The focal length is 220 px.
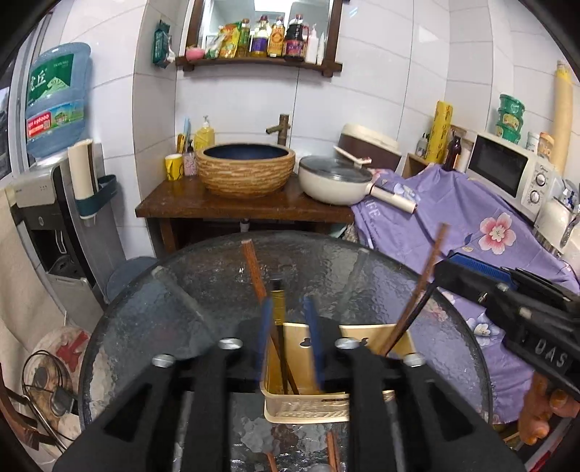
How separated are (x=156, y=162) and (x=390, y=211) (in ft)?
3.177

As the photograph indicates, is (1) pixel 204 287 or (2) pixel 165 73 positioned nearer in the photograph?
(1) pixel 204 287

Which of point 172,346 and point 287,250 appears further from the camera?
point 287,250

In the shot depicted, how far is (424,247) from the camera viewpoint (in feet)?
2.274

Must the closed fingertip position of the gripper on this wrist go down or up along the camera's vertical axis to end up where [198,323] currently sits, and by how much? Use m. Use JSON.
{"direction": "down", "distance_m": 0.104}

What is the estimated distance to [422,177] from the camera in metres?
0.928

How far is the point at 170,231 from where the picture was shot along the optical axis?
747 millimetres

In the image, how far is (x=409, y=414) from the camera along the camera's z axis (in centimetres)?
4.5

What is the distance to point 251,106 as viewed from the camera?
2.981ft

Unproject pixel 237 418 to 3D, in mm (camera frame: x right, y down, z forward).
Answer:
(-71, 235, 226)

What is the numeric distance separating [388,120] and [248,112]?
740mm

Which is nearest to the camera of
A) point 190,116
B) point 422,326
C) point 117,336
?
point 117,336

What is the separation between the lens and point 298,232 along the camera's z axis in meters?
0.626

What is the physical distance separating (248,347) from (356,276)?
0.456m

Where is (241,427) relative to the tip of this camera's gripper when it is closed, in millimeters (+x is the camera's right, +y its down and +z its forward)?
(-64, 209, 84)

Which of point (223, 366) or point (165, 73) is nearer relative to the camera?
point (223, 366)

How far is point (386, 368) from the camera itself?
0.209ft

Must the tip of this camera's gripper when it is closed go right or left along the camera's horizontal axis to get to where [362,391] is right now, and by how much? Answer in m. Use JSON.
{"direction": "right", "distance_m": 0.022}

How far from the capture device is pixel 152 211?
26.43 inches

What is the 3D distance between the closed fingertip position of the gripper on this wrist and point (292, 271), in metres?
0.361

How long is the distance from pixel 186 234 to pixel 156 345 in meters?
0.711

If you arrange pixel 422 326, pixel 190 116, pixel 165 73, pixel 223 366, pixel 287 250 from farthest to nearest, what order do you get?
pixel 190 116 > pixel 165 73 > pixel 287 250 > pixel 422 326 > pixel 223 366

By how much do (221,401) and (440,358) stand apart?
445 mm

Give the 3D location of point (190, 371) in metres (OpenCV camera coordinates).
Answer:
(-0.034, 0.044, 0.062)

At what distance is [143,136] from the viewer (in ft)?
2.061

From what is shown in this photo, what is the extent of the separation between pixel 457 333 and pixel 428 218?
48.7 centimetres

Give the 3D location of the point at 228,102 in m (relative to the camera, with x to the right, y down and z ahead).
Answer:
(-0.294, -0.676, 0.882)
